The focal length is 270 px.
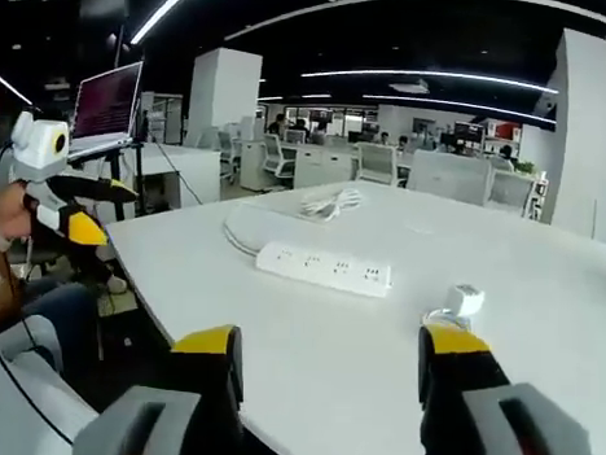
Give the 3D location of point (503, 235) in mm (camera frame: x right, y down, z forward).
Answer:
(578, 30, 642)

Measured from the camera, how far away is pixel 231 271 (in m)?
0.413

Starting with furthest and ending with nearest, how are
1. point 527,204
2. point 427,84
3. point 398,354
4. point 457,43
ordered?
point 427,84 → point 457,43 → point 527,204 → point 398,354

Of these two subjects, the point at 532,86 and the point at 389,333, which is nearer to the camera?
the point at 389,333

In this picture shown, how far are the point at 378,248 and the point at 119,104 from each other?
0.829 meters

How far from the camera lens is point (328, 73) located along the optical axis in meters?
4.764

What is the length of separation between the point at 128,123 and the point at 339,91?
494.6cm

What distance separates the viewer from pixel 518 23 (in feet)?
5.533

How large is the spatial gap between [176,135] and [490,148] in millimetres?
6234

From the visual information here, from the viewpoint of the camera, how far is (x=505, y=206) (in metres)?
1.946

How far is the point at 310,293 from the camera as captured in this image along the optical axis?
1.213ft

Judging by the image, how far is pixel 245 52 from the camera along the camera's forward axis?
4393 millimetres

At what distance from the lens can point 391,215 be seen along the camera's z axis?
765 mm

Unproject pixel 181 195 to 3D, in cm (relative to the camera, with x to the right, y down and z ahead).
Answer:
(-100.8, -25.6, 210.2)

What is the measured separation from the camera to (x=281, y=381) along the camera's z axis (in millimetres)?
222

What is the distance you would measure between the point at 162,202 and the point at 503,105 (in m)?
5.567

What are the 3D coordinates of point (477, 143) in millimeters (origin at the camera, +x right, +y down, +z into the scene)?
(3184, -1539, 4123)

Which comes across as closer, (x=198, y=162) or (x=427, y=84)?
(x=198, y=162)

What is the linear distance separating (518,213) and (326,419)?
8.202 ft

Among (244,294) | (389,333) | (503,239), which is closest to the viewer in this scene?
(389,333)

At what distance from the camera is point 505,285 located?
1.246 feet

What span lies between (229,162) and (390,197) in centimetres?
393.3

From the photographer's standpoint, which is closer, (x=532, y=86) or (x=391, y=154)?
(x=391, y=154)
